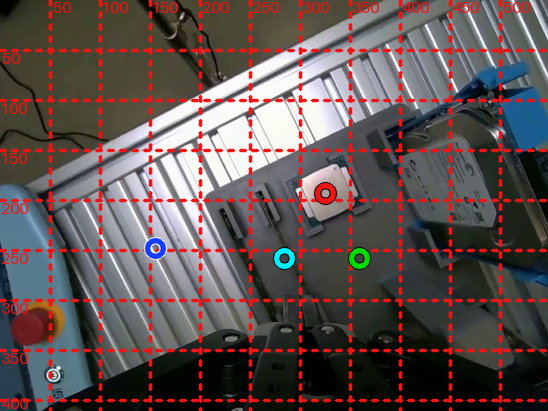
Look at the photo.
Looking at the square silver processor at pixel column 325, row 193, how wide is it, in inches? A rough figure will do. 2
